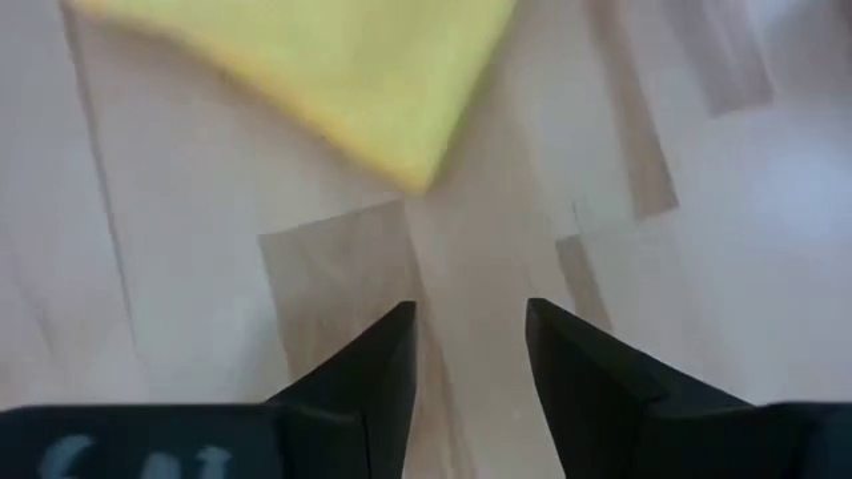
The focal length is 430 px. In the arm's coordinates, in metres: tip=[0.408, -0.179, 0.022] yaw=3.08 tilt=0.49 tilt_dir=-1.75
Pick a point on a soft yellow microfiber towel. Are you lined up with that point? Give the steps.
Soft yellow microfiber towel: pixel (368, 65)
Going straight down, the gripper lands at: (457, 316)
Error right in the image ~ -0.028 m
Error up in the image ~ 0.078 m
Image right, in the arm's axes = (cos(yaw), sin(yaw)) = (cos(3.08), sin(3.08)) = (-0.998, 0.062)
Image up, in the arm's axes = (-sin(yaw), cos(yaw)) = (-0.062, -0.998)
Move = error right * image right + error up * image up = -0.028 * (-0.998, 0.062) + 0.078 * (-0.062, -0.998) = (0.023, -0.080) m
Target = tip + move = (0.408, -0.179) + (0.023, -0.080) = (0.431, -0.259) m
Length of the move = sqrt(0.023**2 + (-0.080)**2) = 0.083 m
Lined up (within 0.02 m)? 0.083 >= 0.02, so no
